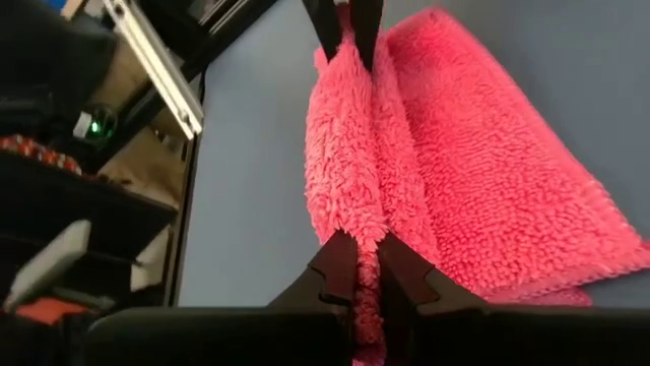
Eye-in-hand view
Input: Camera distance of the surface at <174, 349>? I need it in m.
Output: about 0.034 m
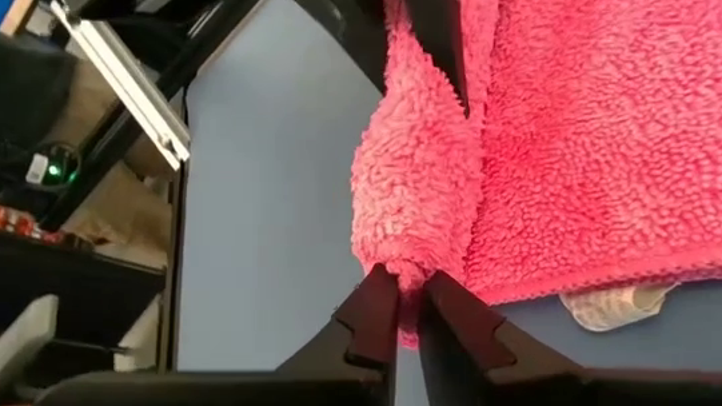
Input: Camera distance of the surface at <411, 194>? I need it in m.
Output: about 0.103 m
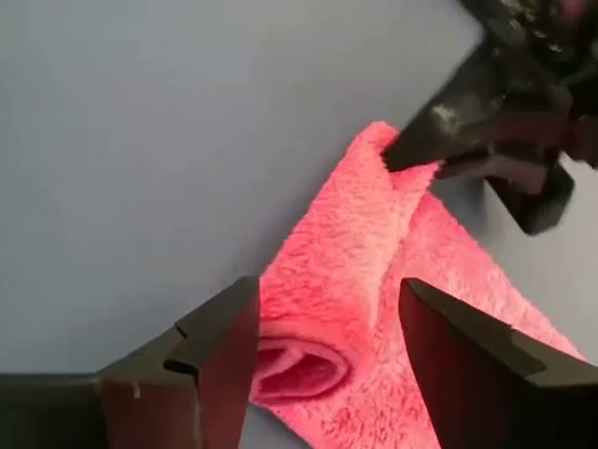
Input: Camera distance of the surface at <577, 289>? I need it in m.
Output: about 0.300 m
